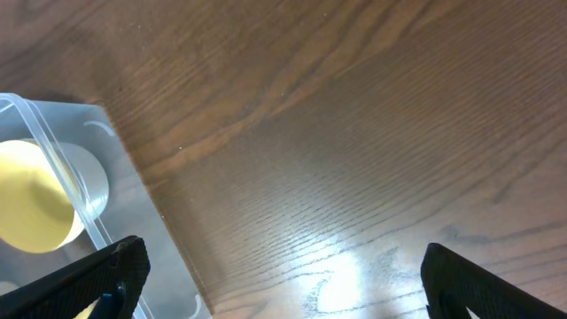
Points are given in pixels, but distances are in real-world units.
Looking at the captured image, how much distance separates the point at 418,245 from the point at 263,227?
162 millimetres

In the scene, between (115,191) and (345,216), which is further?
(115,191)

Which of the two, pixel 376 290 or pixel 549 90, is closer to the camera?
pixel 549 90

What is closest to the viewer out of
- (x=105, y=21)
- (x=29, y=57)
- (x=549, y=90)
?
(x=549, y=90)

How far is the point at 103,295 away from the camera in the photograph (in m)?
0.078

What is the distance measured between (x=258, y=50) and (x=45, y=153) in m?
0.204

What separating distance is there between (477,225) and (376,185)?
0.102 metres

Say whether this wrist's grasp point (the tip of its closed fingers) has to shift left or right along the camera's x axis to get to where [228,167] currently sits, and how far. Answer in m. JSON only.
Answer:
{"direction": "left", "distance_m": 0.057}

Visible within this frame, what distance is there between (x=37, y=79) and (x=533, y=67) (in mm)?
512

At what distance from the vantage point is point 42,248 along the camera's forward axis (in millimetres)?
300

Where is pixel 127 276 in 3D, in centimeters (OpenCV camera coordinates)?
(-4.8, 3.6, 8.8)

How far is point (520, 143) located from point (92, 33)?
0.444m

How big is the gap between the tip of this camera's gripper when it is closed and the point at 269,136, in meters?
0.211

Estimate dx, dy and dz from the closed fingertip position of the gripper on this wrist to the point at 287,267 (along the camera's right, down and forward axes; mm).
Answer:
(8, 87, 227)

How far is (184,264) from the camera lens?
13.63 inches

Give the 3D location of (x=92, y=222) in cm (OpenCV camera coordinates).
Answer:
(-16.4, 5.6, 24.8)

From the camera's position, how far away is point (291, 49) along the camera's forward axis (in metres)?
0.278

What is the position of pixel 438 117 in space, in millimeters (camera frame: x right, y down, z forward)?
(147, -38, 265)

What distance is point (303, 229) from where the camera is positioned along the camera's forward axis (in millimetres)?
310

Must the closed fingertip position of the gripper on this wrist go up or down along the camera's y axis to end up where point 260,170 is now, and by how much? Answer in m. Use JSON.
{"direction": "up", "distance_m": 0.022}

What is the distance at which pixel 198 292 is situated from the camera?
0.350m

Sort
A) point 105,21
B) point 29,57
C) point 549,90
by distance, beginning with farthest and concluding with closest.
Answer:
point 29,57, point 105,21, point 549,90

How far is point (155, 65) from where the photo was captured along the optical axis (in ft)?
1.002

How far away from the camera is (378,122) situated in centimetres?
27.6

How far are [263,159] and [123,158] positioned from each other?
166 mm

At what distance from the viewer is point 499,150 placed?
261 mm
